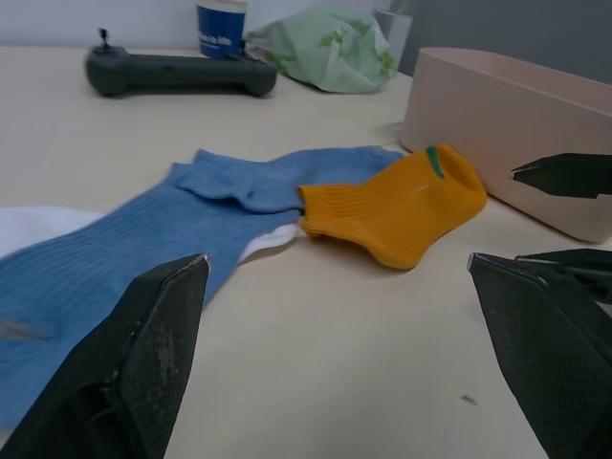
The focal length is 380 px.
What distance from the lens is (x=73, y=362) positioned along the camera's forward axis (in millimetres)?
58

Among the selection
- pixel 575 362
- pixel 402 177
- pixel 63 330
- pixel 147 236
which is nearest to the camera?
pixel 575 362

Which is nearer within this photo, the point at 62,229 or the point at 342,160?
the point at 62,229

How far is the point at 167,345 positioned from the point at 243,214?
0.559 feet

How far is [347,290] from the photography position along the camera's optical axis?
0.217m

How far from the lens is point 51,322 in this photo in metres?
0.156

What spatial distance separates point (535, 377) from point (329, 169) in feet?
0.873

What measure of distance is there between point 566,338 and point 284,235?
7.25 inches

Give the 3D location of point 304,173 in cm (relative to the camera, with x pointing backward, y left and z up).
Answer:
(-30.3, 0.1, 4.4)

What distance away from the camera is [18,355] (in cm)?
14.5

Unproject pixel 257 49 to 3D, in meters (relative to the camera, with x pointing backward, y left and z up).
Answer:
(-0.623, 0.081, 0.297)

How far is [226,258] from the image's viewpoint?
0.213 meters

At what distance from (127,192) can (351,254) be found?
6.30 inches

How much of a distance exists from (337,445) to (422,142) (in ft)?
1.049

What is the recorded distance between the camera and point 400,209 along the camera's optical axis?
0.287 metres

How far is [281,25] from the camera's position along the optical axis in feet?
1.850

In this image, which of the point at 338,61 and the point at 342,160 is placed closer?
the point at 342,160

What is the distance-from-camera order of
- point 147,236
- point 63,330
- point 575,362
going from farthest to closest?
point 147,236 → point 63,330 → point 575,362

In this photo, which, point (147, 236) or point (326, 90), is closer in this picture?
point (147, 236)

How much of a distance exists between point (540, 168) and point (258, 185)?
18.3 centimetres

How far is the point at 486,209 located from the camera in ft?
1.062

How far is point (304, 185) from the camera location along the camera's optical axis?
276mm

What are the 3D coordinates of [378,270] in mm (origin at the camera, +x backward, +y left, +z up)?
(-236, -45, -26)
